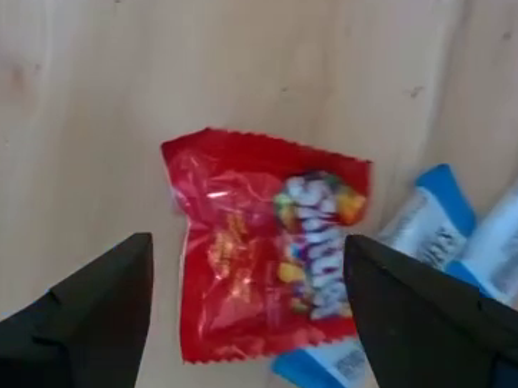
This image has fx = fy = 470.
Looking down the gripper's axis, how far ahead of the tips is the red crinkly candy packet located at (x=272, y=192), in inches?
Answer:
About 1.0 in
